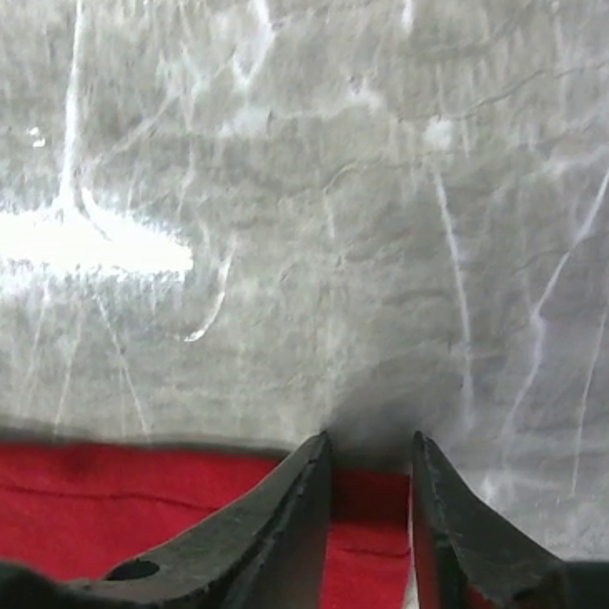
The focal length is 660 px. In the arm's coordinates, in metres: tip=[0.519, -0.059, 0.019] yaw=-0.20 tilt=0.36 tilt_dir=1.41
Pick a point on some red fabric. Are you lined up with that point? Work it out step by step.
Red fabric: at (67, 511)
Where the gripper would land: (369, 448)
Offset right in the image ≈ -0.075 m
Offset up in the image ≈ -0.018 m
Image right, in the arm's axes = (cos(yaw), sin(yaw)) = (cos(-0.20), sin(-0.20)) = (0.980, -0.199)
Image up, in the arm's axes = (-sin(yaw), cos(yaw)) = (0.199, 0.980)
Move = offset right * image right + offset up * image up = -0.075 * (0.980, -0.199) + (-0.018) * (0.199, 0.980) = (-0.077, -0.003) m
New position = tip + move = (0.519, -0.059) + (-0.077, -0.003) = (0.442, -0.062) m
Length of the move = sqrt((-0.077)^2 + (-0.003)^2) = 0.077 m
Lined up (within 0.02 m)? 0.077 >= 0.02, so no
